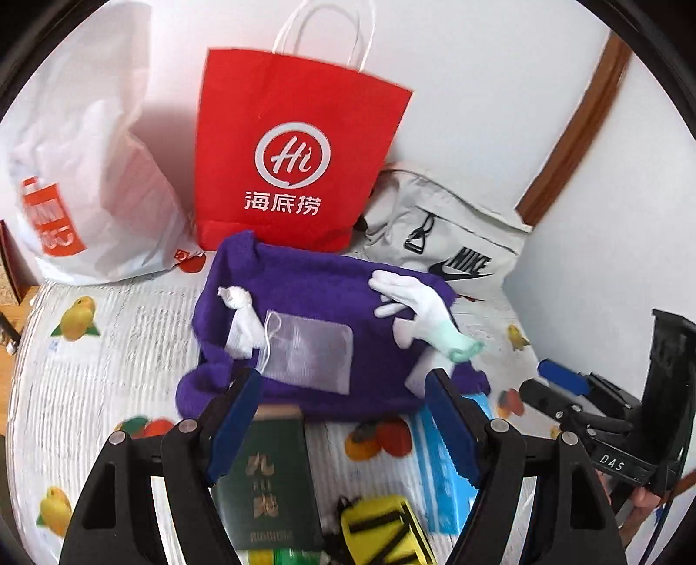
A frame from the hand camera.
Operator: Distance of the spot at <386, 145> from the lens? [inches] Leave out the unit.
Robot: 11.0
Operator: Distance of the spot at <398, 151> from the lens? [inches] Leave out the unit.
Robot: 16.0
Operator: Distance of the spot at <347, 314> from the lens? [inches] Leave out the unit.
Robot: 13.9
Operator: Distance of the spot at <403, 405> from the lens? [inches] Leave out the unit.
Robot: 10.2
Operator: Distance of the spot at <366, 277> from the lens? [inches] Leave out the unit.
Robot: 15.3
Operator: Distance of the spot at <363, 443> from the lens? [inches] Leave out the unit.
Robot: 10.1
